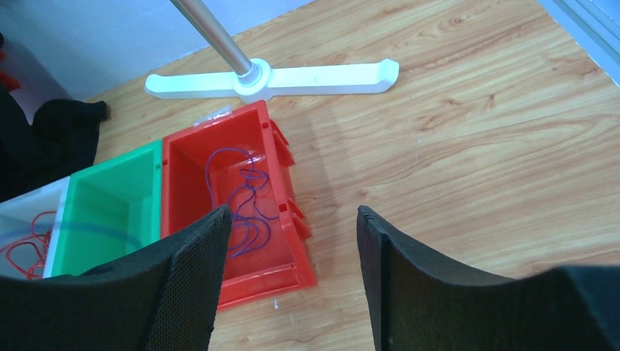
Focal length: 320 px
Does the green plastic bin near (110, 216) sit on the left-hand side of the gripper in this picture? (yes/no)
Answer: yes
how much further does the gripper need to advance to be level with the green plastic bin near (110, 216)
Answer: about 12.2 cm
